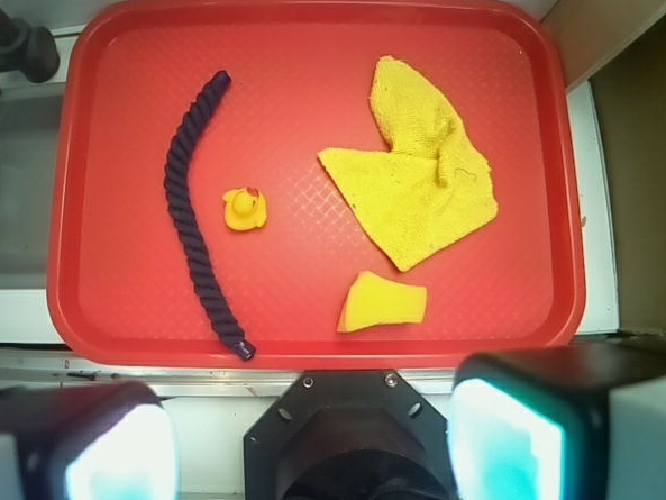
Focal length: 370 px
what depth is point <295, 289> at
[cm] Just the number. 28
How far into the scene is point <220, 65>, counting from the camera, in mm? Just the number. 295
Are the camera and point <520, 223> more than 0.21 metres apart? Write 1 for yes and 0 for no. 1
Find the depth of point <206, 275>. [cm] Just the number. 27
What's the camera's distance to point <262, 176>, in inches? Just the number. 11
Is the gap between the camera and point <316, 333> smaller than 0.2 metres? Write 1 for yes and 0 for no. 0
